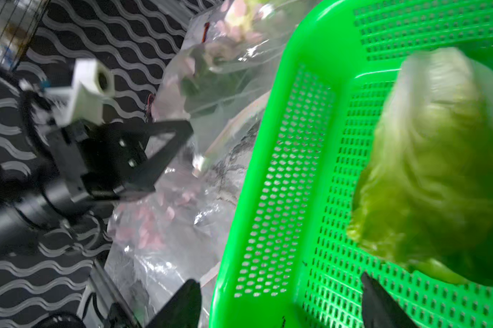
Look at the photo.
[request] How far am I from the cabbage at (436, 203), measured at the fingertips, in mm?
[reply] 107 millimeters
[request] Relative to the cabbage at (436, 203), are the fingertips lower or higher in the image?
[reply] lower
